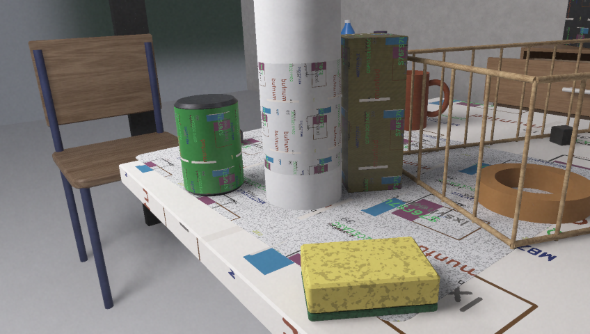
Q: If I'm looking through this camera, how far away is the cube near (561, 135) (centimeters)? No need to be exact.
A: Approx. 65cm
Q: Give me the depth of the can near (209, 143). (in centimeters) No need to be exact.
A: Approx. 50cm
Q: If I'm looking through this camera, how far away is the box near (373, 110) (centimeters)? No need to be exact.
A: Approx. 49cm
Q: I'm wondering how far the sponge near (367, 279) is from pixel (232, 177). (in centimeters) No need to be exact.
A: Approx. 26cm
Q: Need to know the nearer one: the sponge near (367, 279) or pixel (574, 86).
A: The sponge near (367, 279)
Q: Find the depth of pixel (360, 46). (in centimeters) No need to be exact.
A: Approx. 46cm
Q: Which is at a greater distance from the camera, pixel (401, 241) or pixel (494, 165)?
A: Pixel (494, 165)
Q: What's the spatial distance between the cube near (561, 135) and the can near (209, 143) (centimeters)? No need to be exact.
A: Approx. 51cm
